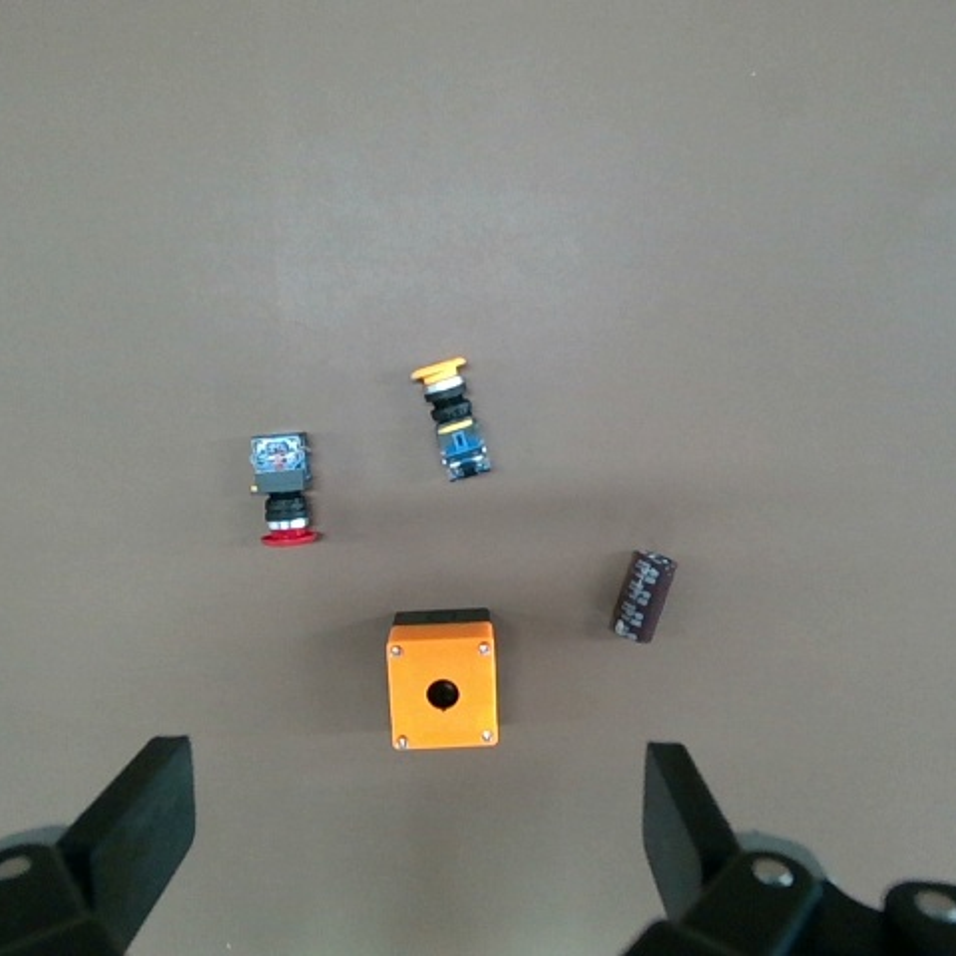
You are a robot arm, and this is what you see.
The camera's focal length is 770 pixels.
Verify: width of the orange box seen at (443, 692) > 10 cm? no
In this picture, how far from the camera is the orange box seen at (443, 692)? Around 52.5 cm.
